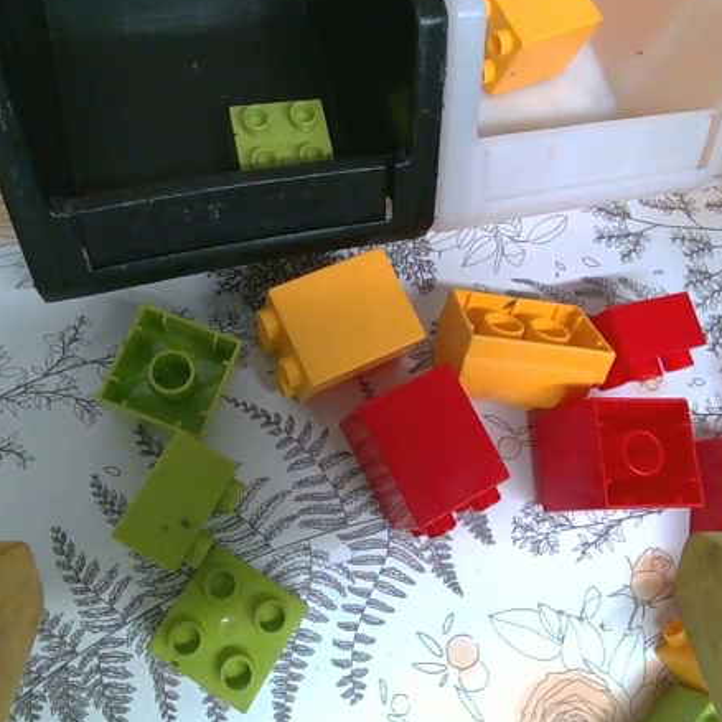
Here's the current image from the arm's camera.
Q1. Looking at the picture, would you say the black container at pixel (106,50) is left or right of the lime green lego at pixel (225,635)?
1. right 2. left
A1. 2.

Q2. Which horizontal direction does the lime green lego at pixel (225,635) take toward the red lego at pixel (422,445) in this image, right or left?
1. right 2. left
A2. 1.

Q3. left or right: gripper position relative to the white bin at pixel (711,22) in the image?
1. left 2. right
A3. 1.

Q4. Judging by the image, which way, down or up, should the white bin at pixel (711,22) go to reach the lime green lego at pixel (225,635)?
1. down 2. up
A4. 1.

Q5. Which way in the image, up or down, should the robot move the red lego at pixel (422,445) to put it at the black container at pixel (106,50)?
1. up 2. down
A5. 1.

